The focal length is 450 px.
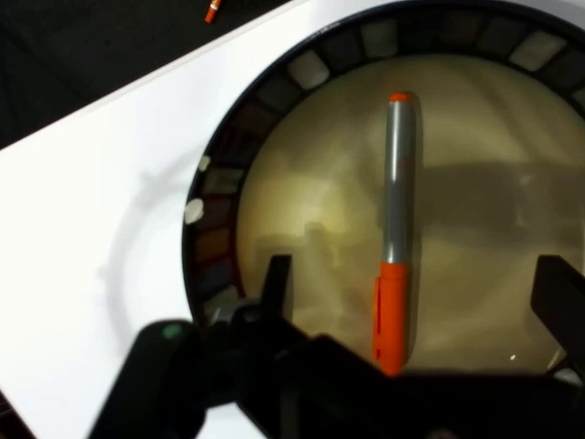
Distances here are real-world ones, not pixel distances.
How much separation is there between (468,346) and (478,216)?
0.226 feet

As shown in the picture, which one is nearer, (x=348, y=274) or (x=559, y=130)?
(x=559, y=130)

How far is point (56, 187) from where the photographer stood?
0.827 ft

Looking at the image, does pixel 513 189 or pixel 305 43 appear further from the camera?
pixel 513 189

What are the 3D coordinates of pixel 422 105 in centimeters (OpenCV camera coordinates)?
(5.8, -5.1, 19.6)

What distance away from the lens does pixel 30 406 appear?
1.005 feet

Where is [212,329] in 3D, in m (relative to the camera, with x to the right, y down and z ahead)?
(-0.021, 0.029, 0.119)

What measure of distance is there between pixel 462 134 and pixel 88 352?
251 mm

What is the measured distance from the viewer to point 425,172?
211mm

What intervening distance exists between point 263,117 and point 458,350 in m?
0.155

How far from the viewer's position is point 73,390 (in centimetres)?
29.7

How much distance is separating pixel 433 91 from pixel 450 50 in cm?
2.2

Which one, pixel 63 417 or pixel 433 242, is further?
pixel 63 417

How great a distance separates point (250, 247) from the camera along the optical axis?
0.699 feet

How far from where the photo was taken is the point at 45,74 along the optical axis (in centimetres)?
92.5

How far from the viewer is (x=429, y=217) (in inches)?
8.61

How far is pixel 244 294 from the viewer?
0.707 ft

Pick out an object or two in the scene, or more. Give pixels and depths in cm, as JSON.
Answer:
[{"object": "bowl", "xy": [485, 28], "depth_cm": 15.4}, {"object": "pen", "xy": [396, 214], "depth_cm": 20.9}]
